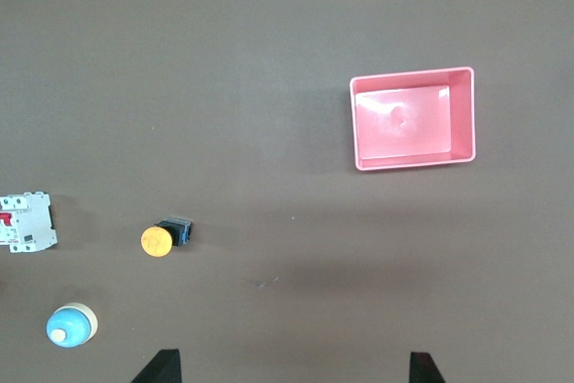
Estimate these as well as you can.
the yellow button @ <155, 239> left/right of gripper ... left
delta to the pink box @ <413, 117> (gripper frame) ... 0.133 metres right, 0.155 metres up, 0.379 metres forward
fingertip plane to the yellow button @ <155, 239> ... 0.328 metres
